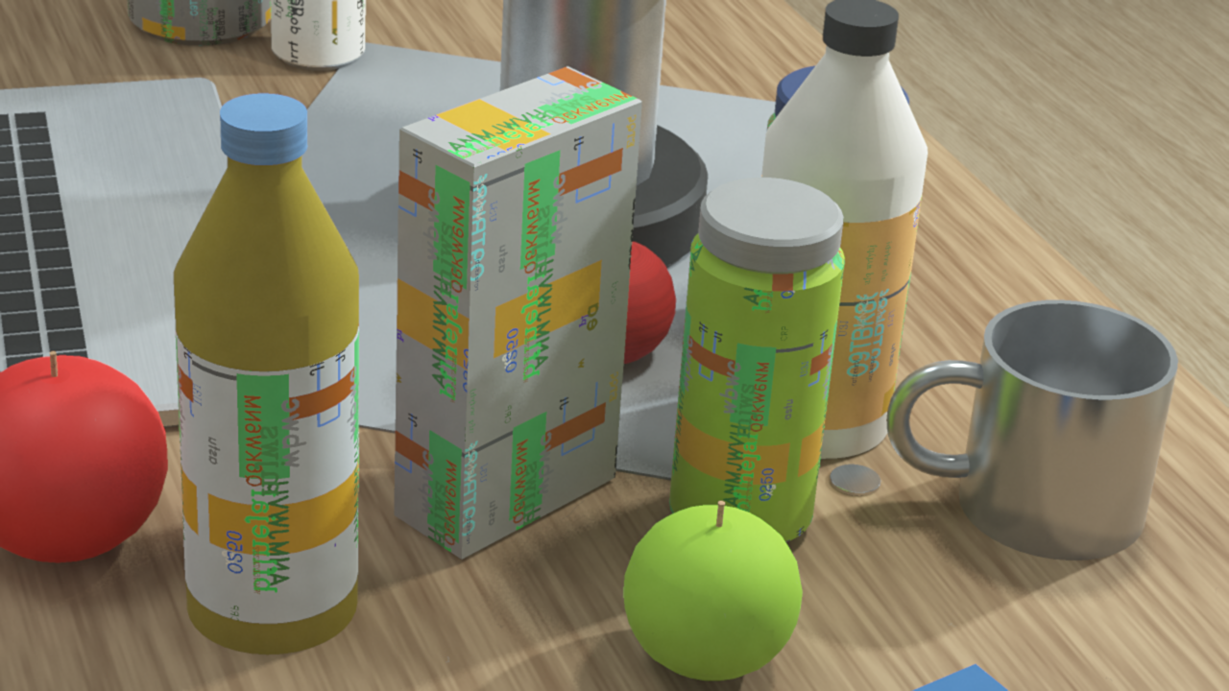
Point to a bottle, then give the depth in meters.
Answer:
[268,395], 0.852 meters

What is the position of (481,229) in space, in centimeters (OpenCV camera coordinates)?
(-5.0, -4.3, 89.4)

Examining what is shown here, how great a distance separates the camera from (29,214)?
1.169 metres

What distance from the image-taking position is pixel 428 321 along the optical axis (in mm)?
928

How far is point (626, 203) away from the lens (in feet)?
3.125

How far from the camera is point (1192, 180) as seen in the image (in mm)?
2976

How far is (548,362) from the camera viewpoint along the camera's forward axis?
3.139ft

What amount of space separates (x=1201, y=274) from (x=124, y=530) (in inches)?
80.06

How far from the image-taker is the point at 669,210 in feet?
3.831

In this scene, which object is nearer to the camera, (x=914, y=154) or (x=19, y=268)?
(x=914, y=154)

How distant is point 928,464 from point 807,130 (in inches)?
5.93

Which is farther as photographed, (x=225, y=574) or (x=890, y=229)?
(x=890, y=229)

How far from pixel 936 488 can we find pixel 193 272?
14.01 inches

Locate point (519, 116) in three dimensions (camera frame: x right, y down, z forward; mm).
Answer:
(-36, -87, 914)

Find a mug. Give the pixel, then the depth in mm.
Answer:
(1048,439), 968 mm

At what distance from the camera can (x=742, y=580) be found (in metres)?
0.879

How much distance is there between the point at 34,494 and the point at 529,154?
0.746ft

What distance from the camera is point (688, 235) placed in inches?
46.72

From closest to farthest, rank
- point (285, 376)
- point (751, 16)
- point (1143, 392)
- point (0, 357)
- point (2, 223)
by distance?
point (285, 376) < point (1143, 392) < point (0, 357) < point (2, 223) < point (751, 16)
